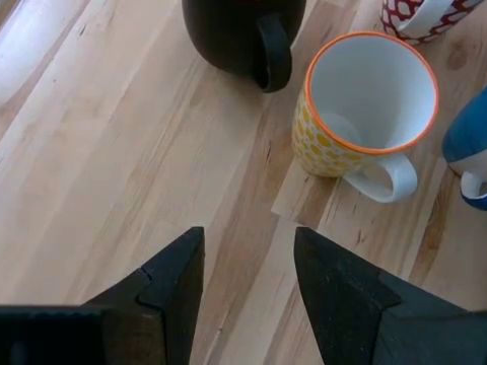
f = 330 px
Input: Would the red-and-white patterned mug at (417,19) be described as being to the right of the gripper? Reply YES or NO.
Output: YES
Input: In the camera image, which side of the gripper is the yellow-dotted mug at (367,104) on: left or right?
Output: right
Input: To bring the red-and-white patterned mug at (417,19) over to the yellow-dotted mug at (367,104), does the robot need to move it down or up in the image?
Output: down
